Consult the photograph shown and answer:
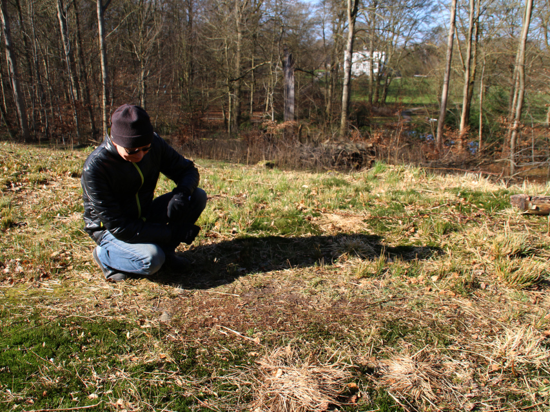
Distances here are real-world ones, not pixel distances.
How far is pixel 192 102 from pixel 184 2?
26.1 feet

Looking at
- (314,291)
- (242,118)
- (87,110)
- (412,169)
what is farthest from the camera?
(242,118)

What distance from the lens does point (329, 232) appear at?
4357 mm

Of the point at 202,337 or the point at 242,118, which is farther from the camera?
the point at 242,118

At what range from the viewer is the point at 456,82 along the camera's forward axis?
2403 cm

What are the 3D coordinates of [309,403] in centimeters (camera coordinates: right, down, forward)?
(19, 105, 200)

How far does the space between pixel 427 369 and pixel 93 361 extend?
6.59 ft

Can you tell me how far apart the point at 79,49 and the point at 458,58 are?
70.6ft

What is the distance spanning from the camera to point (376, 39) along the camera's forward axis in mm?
26383

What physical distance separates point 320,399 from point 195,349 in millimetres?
849

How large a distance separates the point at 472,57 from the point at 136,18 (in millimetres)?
19602

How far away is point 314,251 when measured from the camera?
12.8ft

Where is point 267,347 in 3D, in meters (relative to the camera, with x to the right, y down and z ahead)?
(-0.05, 0.92, 2.44)

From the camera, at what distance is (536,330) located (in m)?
2.59

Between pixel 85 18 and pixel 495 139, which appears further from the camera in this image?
pixel 85 18

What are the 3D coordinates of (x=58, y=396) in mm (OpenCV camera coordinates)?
(-1155, 1019, 1997)

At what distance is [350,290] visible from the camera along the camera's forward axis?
317cm

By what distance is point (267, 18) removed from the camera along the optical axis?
937 inches

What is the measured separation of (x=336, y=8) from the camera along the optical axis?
25.2 meters

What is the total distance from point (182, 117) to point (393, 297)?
2019cm

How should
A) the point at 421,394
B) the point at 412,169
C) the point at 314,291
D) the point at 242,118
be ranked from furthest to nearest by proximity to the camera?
1. the point at 242,118
2. the point at 412,169
3. the point at 314,291
4. the point at 421,394

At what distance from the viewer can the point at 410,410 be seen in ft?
6.61

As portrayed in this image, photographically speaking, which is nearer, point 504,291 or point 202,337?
point 202,337
